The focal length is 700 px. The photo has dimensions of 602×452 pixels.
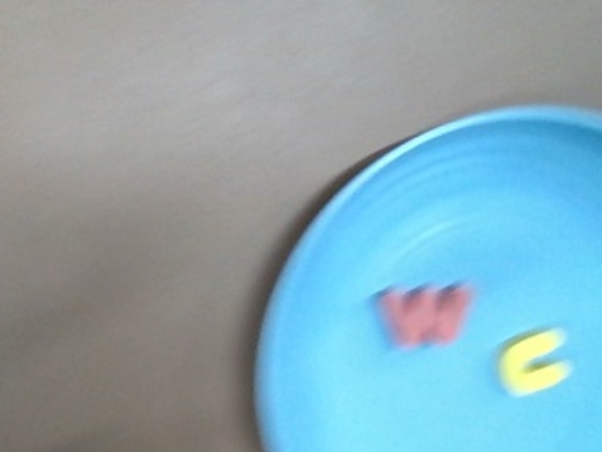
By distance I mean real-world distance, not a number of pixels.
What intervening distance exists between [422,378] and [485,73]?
12.4 centimetres

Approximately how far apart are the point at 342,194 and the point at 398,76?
2.28 inches

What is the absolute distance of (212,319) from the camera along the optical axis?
0.27 meters

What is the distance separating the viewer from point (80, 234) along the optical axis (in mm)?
260

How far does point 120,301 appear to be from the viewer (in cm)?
26.6

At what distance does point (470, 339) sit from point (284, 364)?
0.264 feet

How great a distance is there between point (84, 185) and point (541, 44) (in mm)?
186

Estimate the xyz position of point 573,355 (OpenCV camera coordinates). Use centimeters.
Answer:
(11.3, 5.5, 30.3)

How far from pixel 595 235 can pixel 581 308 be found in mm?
30

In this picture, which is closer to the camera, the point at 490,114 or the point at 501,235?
the point at 490,114

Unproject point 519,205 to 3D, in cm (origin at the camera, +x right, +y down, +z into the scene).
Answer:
(8.6, -0.8, 29.1)

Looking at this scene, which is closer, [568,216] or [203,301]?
[203,301]

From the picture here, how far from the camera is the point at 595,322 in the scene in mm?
304

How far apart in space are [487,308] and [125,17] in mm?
181

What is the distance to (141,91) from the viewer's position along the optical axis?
0.26 metres

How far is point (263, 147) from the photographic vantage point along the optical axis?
0.894ft

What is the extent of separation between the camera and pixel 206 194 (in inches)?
10.60

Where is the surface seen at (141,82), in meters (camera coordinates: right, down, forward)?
(-0.060, -0.053, 0.261)

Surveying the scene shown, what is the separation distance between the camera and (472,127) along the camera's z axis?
26.3 centimetres

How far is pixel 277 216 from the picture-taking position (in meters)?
0.28
